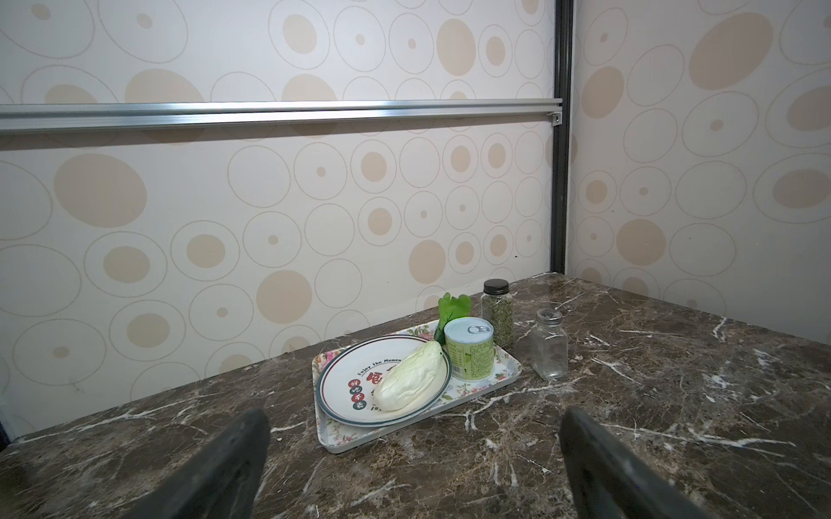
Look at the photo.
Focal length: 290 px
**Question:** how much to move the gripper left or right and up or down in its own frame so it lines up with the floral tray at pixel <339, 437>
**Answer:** 8.6 centimeters to the left; 25.2 centimeters down

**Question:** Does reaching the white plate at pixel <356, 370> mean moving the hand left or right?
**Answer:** Left

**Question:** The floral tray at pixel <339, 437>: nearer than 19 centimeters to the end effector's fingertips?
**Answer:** Nope

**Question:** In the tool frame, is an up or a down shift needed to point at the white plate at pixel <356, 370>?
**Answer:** Down

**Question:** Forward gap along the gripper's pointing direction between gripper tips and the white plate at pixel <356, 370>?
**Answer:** ~28.8 centimeters

